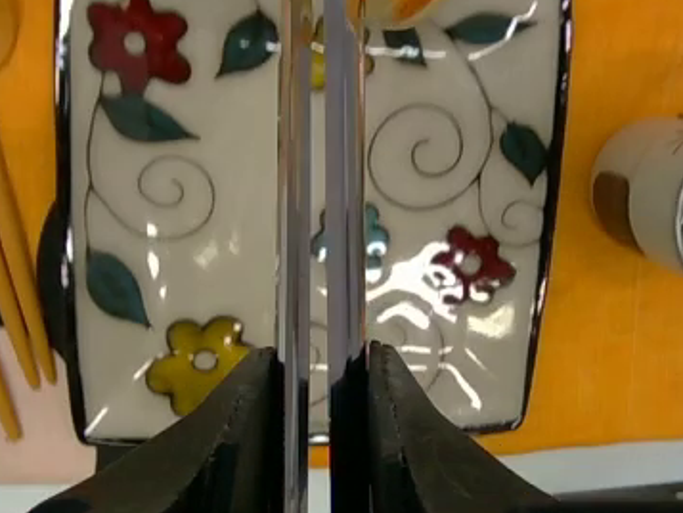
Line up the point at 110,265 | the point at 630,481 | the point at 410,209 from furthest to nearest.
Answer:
the point at 630,481 → the point at 410,209 → the point at 110,265

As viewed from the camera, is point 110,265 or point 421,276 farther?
point 421,276

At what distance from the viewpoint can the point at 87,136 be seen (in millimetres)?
305

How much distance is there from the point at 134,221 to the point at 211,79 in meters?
0.067

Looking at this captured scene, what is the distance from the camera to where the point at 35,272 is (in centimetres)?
32.4

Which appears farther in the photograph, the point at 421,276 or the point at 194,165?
the point at 421,276

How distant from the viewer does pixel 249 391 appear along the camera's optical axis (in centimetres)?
11.8

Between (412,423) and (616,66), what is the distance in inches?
11.54

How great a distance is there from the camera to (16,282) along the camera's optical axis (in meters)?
0.321

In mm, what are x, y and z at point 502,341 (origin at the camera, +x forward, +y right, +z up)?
(361, 77, -41)

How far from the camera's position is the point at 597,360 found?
15.04 inches

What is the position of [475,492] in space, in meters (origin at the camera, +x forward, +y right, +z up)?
(0.078, 0.014, -0.025)

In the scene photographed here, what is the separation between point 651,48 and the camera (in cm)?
34.8

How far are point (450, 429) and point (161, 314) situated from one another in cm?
24.8

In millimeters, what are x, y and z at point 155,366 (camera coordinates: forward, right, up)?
(334, -82, -49)

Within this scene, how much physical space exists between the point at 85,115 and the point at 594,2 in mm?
225

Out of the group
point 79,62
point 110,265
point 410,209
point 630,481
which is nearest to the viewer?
point 79,62

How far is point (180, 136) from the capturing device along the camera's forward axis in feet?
1.034

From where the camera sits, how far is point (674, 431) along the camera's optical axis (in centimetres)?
40.2

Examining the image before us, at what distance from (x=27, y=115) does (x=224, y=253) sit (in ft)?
0.319

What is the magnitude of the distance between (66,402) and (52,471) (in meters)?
0.036

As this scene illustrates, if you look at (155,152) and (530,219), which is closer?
(155,152)

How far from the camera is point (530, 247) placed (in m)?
0.353
